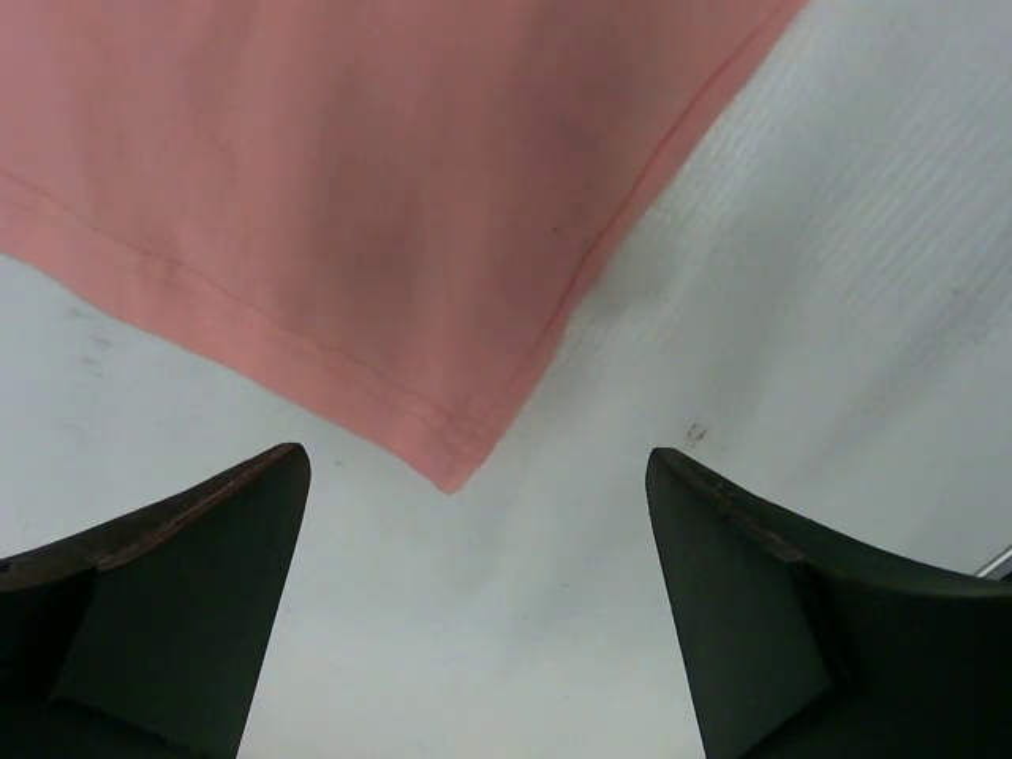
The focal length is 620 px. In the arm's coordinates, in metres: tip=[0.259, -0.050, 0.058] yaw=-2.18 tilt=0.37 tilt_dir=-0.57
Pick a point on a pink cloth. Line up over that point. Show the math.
Pink cloth: at (364, 201)
Going straight down, the gripper lands at: (484, 372)
Offset right in the picture: about -0.030 m
Offset up in the picture: about 0.052 m
Picture right, in the arm's axes = (cos(yaw), sin(yaw)) = (cos(-2.18), sin(-2.18)) = (-0.572, -0.820)
Picture up, in the arm's axes = (-sin(yaw), cos(yaw)) = (0.820, -0.572)
Move = offset right * picture right + offset up * picture up = -0.030 * (-0.572, -0.820) + 0.052 * (0.820, -0.572) = (0.060, -0.005) m
Target = tip + move = (0.259, -0.050) + (0.060, -0.005) = (0.319, -0.055) m
Length of the move = sqrt(0.060^2 + (-0.005)^2) = 0.060 m
Lined up before the move (within 0.02 m)? 0.060 >= 0.02, so no
